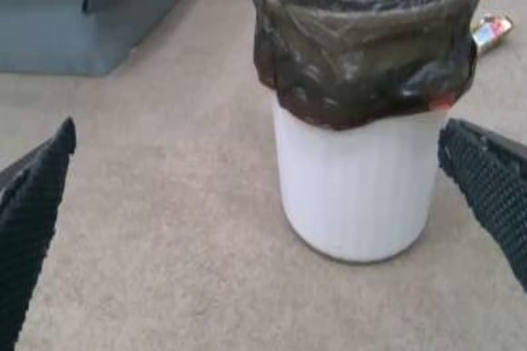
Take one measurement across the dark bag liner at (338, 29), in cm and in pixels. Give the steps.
Physical size ~ 22.5 cm
Endpoints: (255, 31), (469, 27)
Apparent size = sqrt((469 - 255)**2 + (31 - 27)**2) = 214 px
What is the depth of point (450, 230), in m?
0.57
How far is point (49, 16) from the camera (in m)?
1.06
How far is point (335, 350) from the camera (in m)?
0.47
